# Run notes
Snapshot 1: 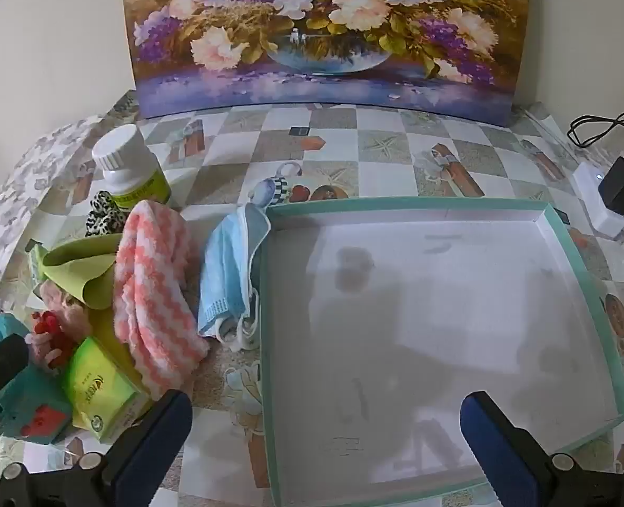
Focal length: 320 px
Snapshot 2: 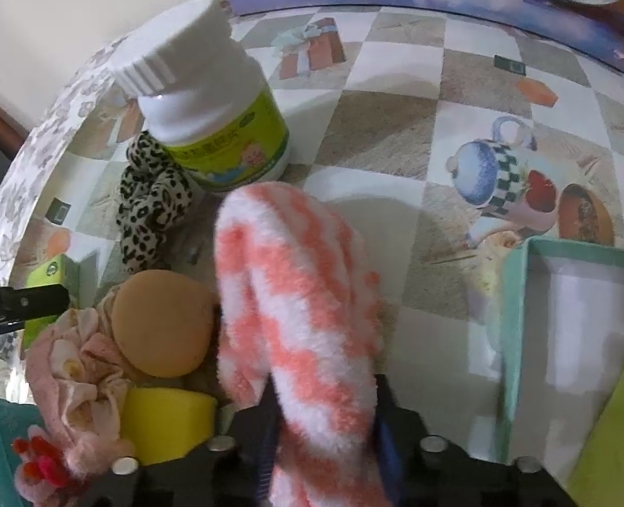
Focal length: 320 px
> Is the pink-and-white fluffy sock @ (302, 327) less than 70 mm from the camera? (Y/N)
N
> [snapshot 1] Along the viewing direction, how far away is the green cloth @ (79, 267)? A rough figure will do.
The depth is 213 mm.
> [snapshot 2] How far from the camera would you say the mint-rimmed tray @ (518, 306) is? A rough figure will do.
Around 95 mm.
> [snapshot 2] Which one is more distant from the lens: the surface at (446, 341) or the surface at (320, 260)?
The surface at (446, 341), I'd say.
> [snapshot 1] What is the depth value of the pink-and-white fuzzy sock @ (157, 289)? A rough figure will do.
The depth is 218 mm.
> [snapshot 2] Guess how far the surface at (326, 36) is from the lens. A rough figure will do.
231 mm, roughly.
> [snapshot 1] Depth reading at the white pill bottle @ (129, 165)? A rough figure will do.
Estimated at 253 mm.
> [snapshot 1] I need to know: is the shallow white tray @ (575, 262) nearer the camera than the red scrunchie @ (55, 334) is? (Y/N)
N
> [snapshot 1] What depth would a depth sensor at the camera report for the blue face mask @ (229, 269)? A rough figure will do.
It's roughly 238 mm from the lens.
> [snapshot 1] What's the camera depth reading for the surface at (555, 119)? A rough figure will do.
Close to 420 mm.
